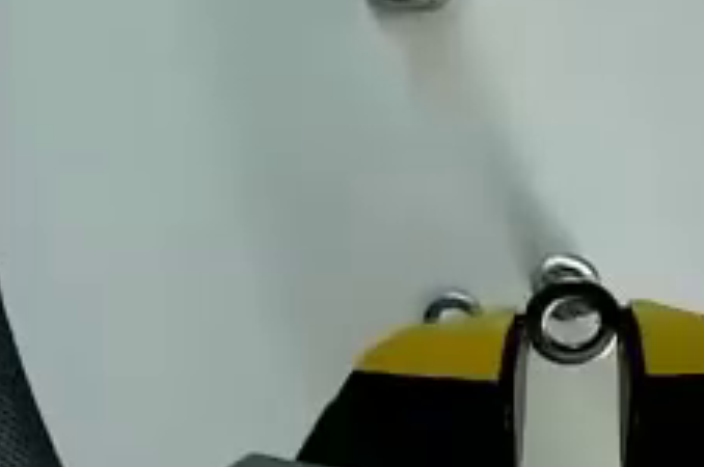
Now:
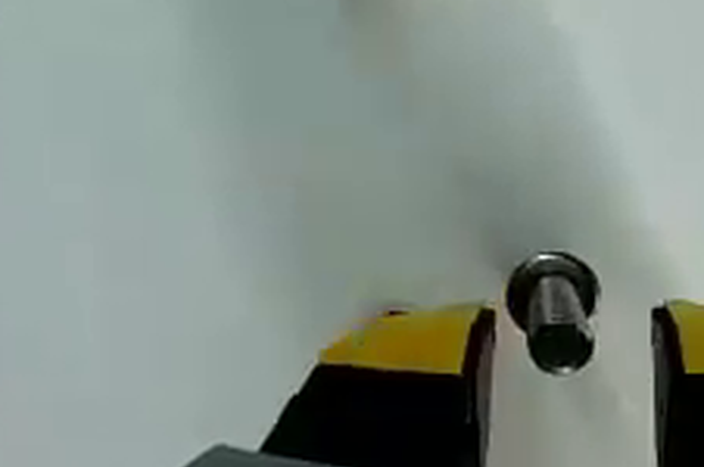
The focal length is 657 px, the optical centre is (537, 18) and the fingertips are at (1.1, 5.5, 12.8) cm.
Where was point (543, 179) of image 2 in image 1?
[572, 210]
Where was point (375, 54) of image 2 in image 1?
[431, 103]
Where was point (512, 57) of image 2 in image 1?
[544, 109]
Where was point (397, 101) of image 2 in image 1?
[450, 142]
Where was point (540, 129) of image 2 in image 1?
[568, 168]
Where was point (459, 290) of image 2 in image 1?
[497, 301]
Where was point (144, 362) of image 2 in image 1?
[213, 363]
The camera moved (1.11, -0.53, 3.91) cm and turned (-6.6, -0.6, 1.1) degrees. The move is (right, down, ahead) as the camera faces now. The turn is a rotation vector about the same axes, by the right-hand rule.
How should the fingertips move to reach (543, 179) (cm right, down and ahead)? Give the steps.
In image 1: (572, 210)
Lens distortion: small
Without the rotation = (572, 210) rotated by (6.6, 0.6, -1.1) degrees = (581, 130)
Shift in y = 130 - 179 = -49 px
Pixels from centre = 130 - 18 = 112 px
Depth = (focal length * move down - pixels from centre * move ahead) / shift = (657 * (-0.53) - 112 * 3.91) / (-49) = (-348.21 - 437.92) / (-49) = -786.13 / (-49) = 16.0 cm
Right of the camera = (x - centre x) * depth / focal length = (543 - 537) * 16.0 / 657 = 0.1 cm
Down from the camera = (y - centre y) * depth / focal length = (179 - 18) * 16.0 / 657 = 3.9 cm
Offset = (right, down, depth) - fingertips = (0.1, 3.9, 16.0) - (1.1, 5.5, 12.8) = (-1.0, -1.6, 3.2) cm
Between the fingers? no
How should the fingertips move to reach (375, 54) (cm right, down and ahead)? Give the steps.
In image 1: (431, 103)
Lens distortion: small
Without the rotation = (431, 103) rotated by (6.6, 0.6, -1.1) degrees = (440, 29)
Shift in x = 440 - 375 = 65 px
Pixels from centre = 440 - 537 = -97 px
Depth = (focal length * move right - pixels from centre * move ahead) / shift = (657 * 1.11 - (-97) * 3.91) / 65 = (729.27 - (-379.27)) / 65 = 1108.54 / 65 = 17.1 cm
Right of the camera = (x - centre x) * depth / focal length = (375 - 537) * 17.1 / 657 = -4.2 cm
Down from the camera = (y - centre y) * depth / focal length = (54 - 18) * 17.1 / 657 = 0.9 cm
Offset = (right, down, depth) - fingertips = (-4.2, 0.9, 17.1) - (1.1, 5.5, 12.8) = (-5.3, -4.6, 4.3) cm
Between the fingers? no
